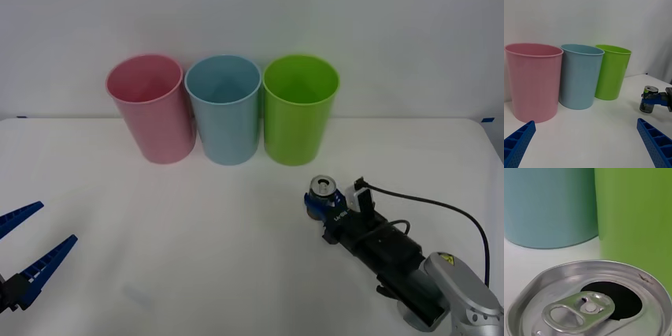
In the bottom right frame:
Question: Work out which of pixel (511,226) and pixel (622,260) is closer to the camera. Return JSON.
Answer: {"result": "pixel (622,260)"}

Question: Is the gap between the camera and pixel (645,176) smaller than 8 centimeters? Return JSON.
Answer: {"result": false}

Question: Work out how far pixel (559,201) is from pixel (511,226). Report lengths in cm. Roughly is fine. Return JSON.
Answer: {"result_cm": 7}

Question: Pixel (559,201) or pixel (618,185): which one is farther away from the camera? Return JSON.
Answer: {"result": "pixel (559,201)"}

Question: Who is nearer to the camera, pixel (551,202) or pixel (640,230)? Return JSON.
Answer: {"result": "pixel (640,230)"}

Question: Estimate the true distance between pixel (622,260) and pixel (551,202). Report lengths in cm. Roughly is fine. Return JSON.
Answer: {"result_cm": 10}

